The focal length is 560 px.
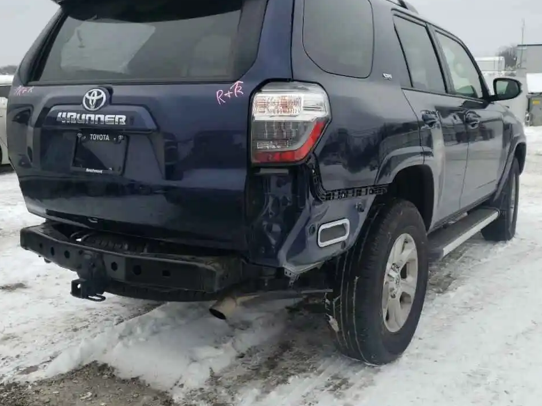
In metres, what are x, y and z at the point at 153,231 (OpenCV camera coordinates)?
(-0.53, 0.13, 2.52)

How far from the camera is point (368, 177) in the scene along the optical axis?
2.60m

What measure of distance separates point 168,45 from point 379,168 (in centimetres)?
115

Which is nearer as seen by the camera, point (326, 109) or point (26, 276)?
point (326, 109)

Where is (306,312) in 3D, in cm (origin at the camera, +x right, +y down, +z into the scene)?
(24, 75, 381)

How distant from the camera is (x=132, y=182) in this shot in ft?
8.13

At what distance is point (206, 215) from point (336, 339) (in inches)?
42.1

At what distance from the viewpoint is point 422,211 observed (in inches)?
135

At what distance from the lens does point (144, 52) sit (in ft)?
8.61

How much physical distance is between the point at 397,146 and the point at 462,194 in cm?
147

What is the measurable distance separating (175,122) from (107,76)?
58cm

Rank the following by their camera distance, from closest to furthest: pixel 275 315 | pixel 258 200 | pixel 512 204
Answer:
pixel 258 200 < pixel 275 315 < pixel 512 204

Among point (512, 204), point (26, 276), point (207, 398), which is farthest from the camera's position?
point (512, 204)

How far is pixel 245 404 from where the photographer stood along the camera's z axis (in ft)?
8.89

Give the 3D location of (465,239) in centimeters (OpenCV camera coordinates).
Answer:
(146, 27, 414)

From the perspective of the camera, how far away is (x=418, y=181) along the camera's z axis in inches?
131

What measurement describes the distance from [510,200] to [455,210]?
1.84 meters

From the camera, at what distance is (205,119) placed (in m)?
2.30

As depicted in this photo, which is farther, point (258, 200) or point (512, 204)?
point (512, 204)

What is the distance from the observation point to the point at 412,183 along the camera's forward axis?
332 cm

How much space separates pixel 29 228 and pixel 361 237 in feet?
5.72

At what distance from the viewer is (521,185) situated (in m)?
9.37

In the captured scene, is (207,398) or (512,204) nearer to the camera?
(207,398)
